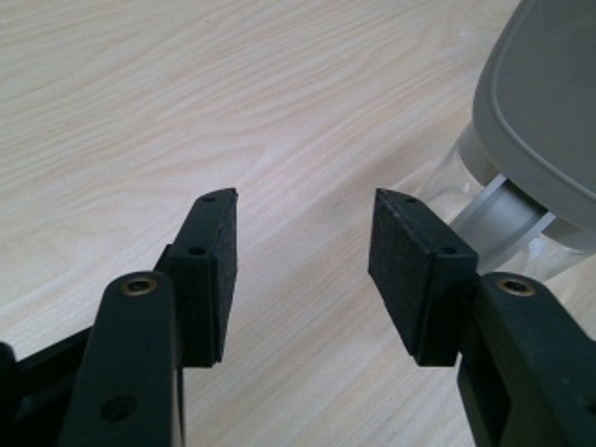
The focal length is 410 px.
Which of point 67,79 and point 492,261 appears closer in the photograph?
point 492,261

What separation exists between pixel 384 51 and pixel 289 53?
8.0 centimetres

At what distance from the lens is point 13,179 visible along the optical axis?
0.677ft

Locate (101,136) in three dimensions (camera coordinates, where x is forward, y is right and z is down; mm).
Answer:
(231, -115, -51)

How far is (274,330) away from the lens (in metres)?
0.19

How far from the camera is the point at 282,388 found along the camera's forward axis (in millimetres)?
177

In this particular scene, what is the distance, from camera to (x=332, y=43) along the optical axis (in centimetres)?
32.1

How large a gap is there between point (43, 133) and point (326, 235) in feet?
0.57

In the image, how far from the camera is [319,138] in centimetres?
26.3

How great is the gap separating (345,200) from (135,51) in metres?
0.18

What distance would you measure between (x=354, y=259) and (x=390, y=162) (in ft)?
0.26

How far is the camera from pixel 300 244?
218 mm

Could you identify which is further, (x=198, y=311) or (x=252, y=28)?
(x=252, y=28)

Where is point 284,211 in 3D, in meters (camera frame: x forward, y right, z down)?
(0.227, -0.008, -0.007)

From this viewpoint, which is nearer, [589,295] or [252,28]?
[589,295]

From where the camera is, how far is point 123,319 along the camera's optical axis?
0.218 ft

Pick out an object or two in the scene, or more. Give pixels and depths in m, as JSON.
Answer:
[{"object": "jar", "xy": [539, 224], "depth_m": 0.138}]

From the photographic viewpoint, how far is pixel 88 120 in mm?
236
